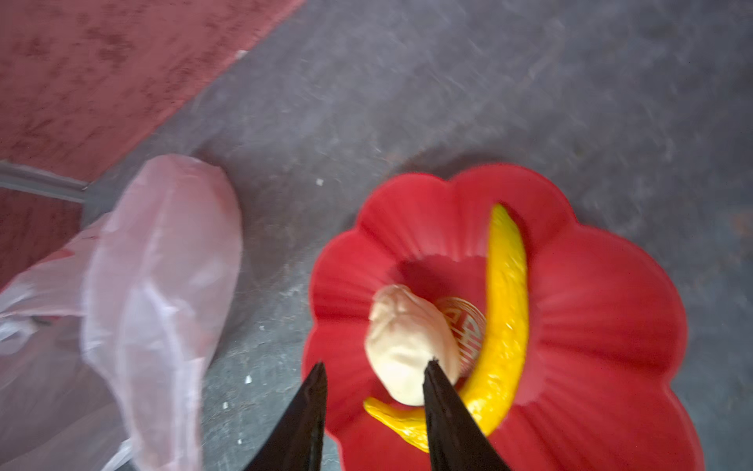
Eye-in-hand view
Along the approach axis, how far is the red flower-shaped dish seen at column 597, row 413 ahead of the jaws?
34 mm

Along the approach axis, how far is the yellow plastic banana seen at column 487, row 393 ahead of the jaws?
53 mm

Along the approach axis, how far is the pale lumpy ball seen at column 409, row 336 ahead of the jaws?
71 mm

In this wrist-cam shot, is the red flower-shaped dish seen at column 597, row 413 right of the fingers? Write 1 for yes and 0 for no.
1

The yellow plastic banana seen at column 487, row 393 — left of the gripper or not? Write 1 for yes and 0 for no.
0

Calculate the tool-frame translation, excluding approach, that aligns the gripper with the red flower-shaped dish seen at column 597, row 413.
right by 140 mm, then down by 80 mm

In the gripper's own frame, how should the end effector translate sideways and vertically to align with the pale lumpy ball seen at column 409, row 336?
right by 28 mm, then down by 58 mm

